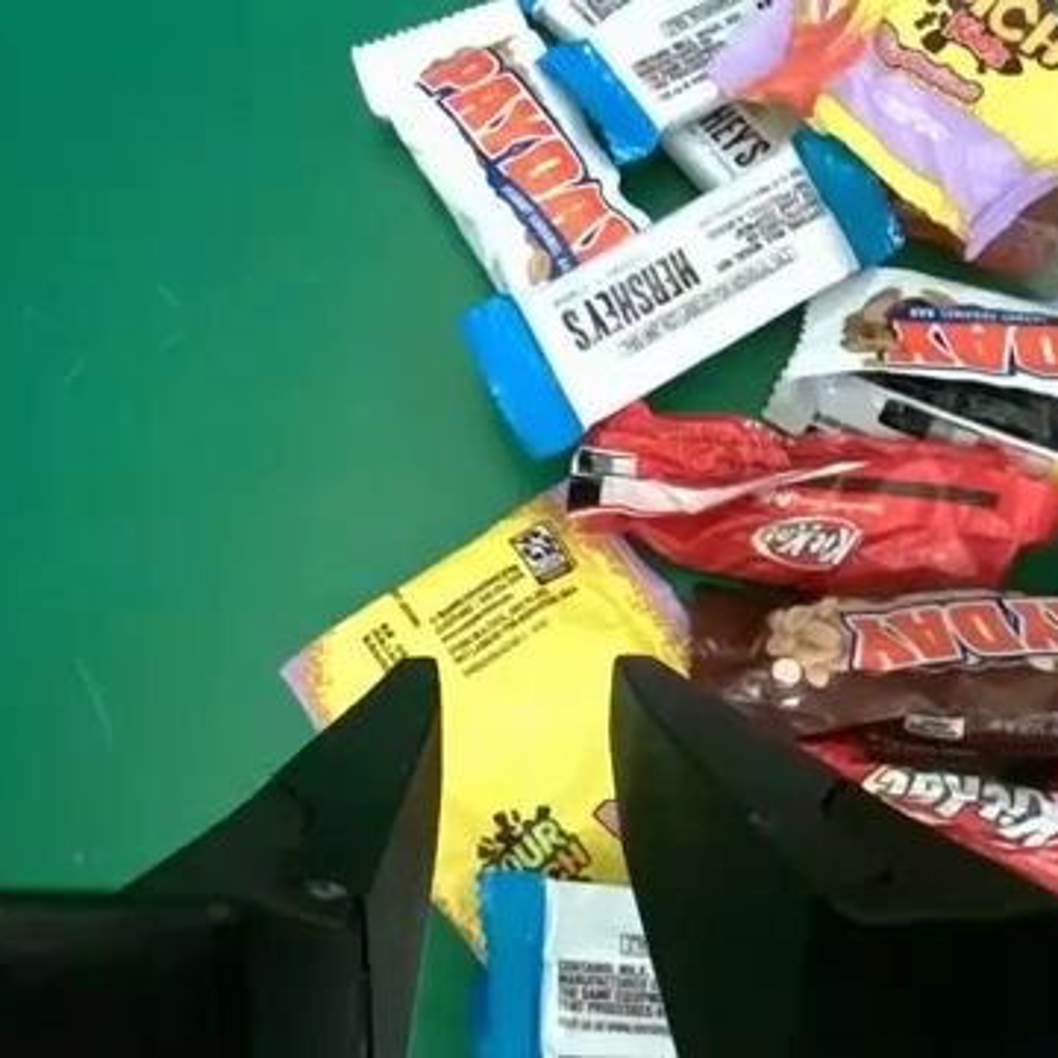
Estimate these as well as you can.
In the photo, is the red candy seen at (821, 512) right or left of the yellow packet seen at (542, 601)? right
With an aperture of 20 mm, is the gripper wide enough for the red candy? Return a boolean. false
